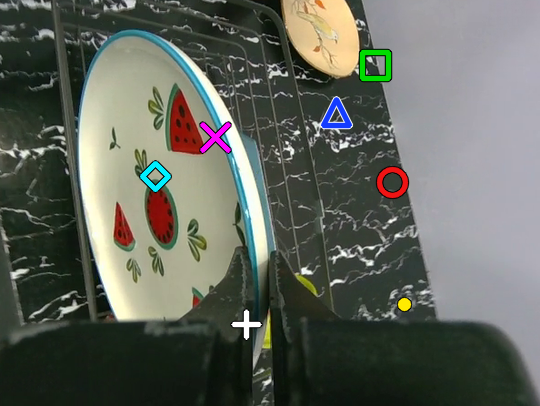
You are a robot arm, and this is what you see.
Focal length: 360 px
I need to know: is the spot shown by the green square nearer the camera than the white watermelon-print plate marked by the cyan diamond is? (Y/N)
N
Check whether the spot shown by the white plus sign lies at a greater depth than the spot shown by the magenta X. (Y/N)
N
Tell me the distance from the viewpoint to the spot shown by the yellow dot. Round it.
69 centimeters from the camera.
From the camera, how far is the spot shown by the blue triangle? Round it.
66 centimeters, roughly.
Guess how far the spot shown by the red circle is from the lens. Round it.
The spot shown by the red circle sits about 73 centimeters away.
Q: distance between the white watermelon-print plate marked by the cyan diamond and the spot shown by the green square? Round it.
69 centimeters
